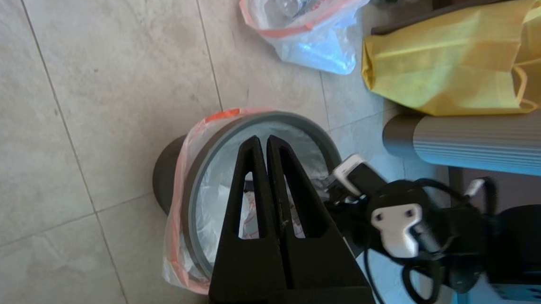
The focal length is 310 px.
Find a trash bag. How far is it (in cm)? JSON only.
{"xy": [306, 36], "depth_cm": 58.8}
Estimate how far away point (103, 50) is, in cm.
56.6
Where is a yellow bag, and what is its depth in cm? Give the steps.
Location: (453, 66)
Opposite edges: (450, 13), (453, 114)
Size in pixels = √((453 − 450)² + (114 − 13)²) = 101 px
True size ≈ 24.5 cm
Distance = focal length × true size ÷ size in pixels = 310 × 24.5 ÷ 101 = 75.2 cm
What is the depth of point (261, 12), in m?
0.639
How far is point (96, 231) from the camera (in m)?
0.584
